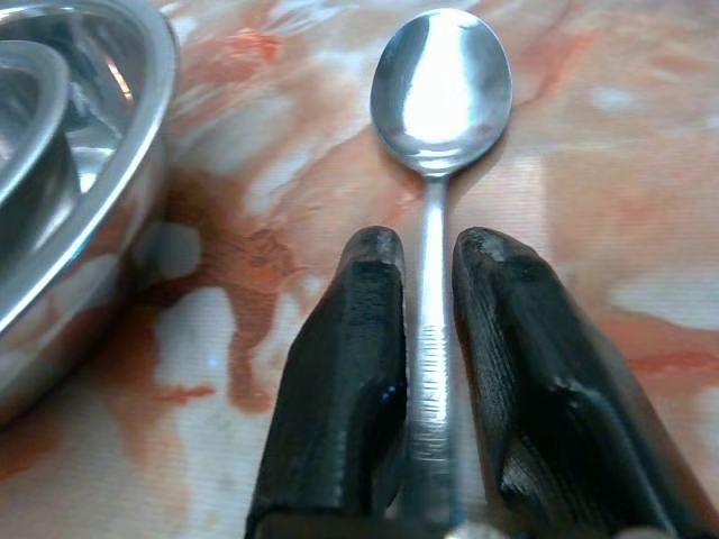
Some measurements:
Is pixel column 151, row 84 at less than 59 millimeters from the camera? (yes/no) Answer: no
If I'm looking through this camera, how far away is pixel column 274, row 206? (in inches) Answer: 4.9 inches
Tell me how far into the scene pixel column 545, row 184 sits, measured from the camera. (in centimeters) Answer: 11.8 centimeters
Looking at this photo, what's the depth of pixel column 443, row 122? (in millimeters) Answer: 125 millimeters
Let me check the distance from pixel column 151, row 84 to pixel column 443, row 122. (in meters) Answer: 0.073 meters
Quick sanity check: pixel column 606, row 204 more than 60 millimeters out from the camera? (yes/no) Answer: yes
